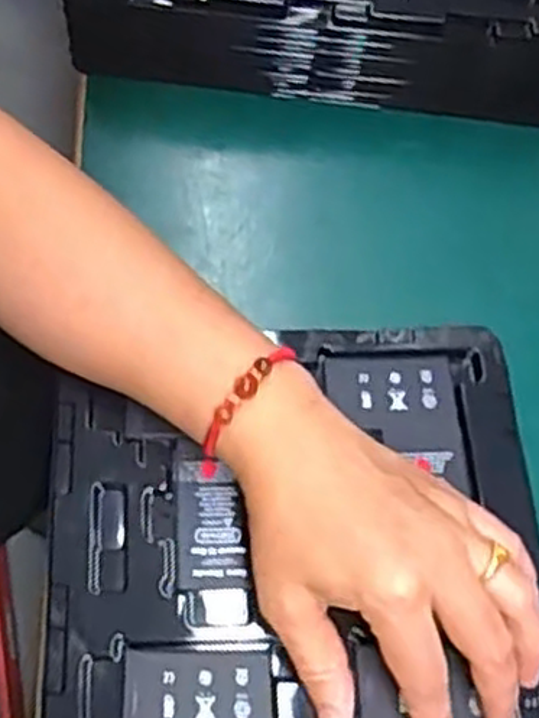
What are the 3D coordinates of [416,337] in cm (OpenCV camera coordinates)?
(7.2, -1.3, 46.8)

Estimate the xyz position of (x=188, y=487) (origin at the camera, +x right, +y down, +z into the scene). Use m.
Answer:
(-0.039, 0.058, 0.434)

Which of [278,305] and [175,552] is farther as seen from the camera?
[278,305]

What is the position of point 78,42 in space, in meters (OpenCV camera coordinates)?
(-0.106, -0.176, 0.485)

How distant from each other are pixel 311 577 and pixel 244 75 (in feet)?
0.909

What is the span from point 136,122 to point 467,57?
0.188m

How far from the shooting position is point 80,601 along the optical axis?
0.410 meters

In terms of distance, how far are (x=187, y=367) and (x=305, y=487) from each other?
70 mm

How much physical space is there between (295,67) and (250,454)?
0.743ft

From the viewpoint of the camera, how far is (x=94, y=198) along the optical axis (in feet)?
1.393

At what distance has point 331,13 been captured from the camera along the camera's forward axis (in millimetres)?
457

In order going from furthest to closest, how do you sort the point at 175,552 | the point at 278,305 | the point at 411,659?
1. the point at 278,305
2. the point at 175,552
3. the point at 411,659

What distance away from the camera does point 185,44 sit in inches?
19.02

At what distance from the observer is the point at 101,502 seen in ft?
1.404

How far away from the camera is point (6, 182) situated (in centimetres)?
40.2

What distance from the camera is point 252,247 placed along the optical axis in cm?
48.8

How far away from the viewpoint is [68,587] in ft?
1.348

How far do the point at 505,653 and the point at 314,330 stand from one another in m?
0.166

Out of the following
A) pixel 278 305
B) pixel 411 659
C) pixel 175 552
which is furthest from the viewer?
pixel 278 305

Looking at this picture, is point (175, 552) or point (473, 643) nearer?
point (473, 643)

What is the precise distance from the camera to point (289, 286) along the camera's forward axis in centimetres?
48.0

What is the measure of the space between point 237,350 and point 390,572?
0.351ft
